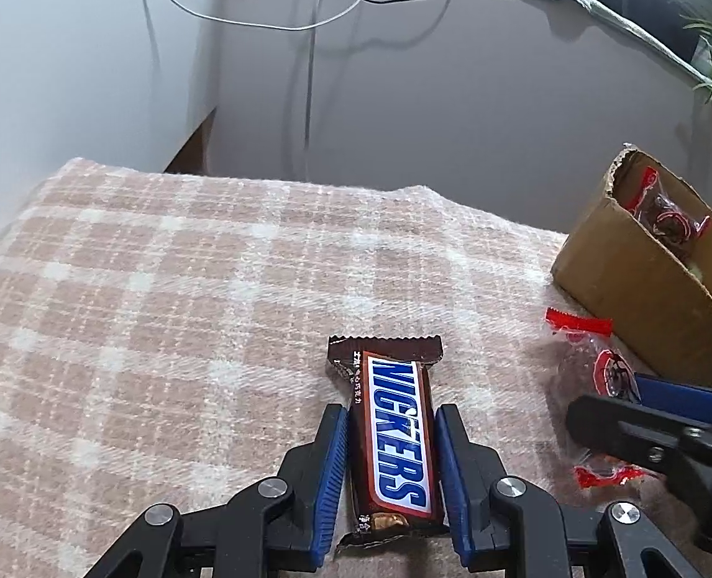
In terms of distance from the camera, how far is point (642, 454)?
81 millimetres

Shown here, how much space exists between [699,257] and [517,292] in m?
0.218

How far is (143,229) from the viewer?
0.166 meters

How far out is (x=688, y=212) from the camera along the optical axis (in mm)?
224

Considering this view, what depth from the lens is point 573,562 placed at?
57 millimetres

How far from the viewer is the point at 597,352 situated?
128 millimetres

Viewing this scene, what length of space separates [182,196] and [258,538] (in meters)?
0.173

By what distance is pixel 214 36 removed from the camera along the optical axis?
43.7 centimetres

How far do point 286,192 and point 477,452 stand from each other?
0.158m

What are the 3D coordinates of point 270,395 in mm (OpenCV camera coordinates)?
(-30, 37, 128)

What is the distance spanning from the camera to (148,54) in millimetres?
290

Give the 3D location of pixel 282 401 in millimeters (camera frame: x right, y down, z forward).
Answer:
(-26, 39, 128)

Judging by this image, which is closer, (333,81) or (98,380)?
(98,380)

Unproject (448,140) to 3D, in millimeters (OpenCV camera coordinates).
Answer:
(147, -247, 585)

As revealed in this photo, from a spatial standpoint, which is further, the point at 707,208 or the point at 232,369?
the point at 707,208

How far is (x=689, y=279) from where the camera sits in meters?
0.123

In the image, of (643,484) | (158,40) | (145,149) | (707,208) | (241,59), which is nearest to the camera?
(643,484)

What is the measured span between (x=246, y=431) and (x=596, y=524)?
10.7 cm

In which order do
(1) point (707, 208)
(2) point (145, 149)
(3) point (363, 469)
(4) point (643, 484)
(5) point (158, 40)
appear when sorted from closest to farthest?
(3) point (363, 469) → (4) point (643, 484) → (1) point (707, 208) → (5) point (158, 40) → (2) point (145, 149)

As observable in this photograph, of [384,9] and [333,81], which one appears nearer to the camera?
[384,9]

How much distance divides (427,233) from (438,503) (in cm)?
13.5

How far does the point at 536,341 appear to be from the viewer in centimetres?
16.4

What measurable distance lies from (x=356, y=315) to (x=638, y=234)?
0.134m
